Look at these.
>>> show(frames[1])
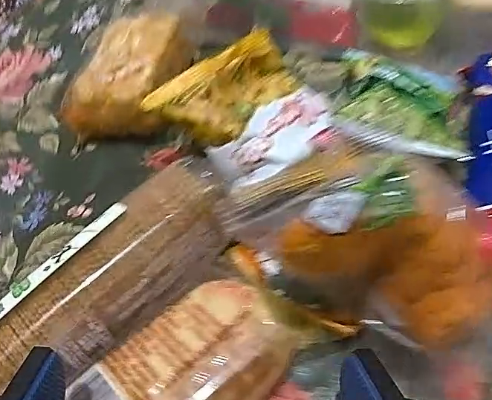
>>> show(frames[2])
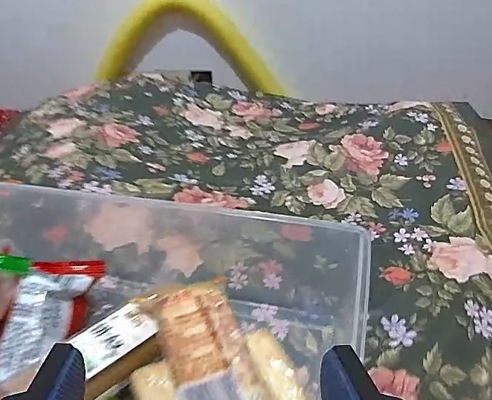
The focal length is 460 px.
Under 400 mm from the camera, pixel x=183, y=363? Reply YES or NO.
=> YES.
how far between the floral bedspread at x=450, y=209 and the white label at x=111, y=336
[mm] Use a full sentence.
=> The direct distance between the floral bedspread at x=450, y=209 and the white label at x=111, y=336 works out to 294 mm.
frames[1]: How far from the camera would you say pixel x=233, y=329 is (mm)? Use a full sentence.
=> From the lens, pixel x=233, y=329 is about 121 mm away.
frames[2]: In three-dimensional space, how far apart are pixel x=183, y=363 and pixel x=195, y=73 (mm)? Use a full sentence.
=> A straight line from pixel x=183, y=363 to pixel x=195, y=73 would be 1256 mm long.
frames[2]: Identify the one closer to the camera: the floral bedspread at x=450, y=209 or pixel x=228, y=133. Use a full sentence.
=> Checking the floral bedspread at x=450, y=209 against pixel x=228, y=133, the one with less depth is the floral bedspread at x=450, y=209.
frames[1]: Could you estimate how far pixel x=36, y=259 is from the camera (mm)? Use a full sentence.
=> Pixel x=36, y=259 has a depth from the camera of 180 mm.
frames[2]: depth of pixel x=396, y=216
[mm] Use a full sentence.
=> As far as I can tell, pixel x=396, y=216 is 371 mm from the camera.
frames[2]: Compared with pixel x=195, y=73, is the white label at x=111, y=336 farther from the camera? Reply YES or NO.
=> NO.
